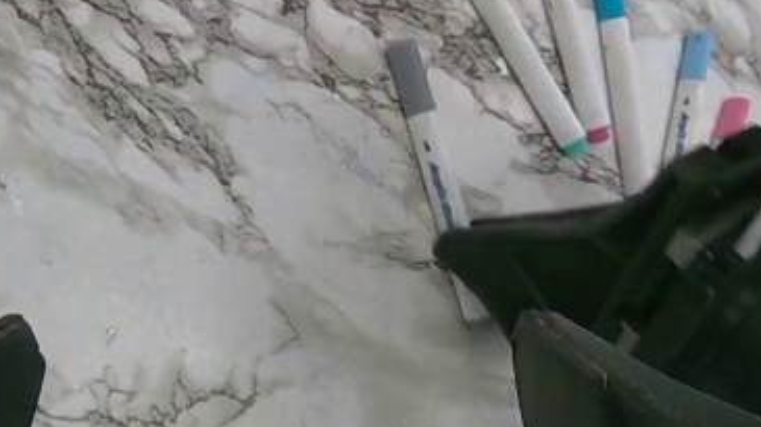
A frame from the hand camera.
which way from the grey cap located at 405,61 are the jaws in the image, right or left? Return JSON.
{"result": "left"}
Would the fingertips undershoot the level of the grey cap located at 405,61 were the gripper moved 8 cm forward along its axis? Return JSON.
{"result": true}
